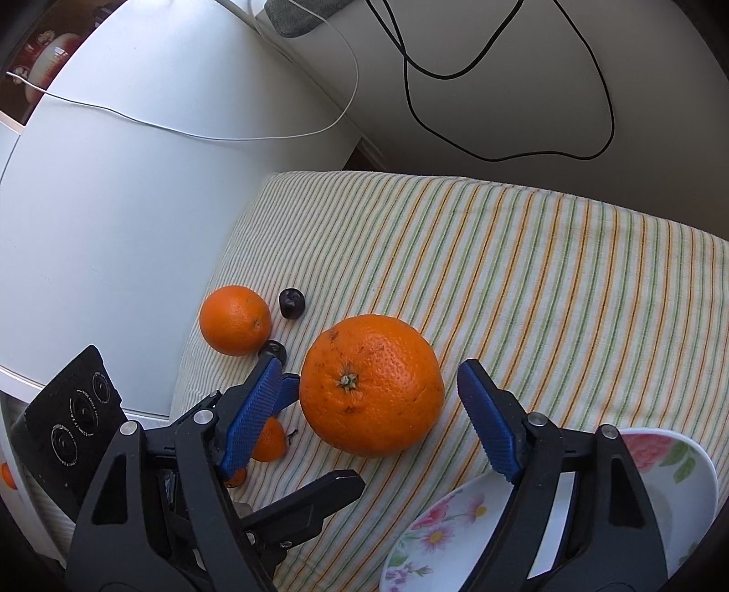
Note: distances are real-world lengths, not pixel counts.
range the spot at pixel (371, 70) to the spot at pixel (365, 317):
13.5 inches
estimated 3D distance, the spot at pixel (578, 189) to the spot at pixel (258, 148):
18.3 inches
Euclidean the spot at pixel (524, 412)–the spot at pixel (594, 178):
14.3 inches
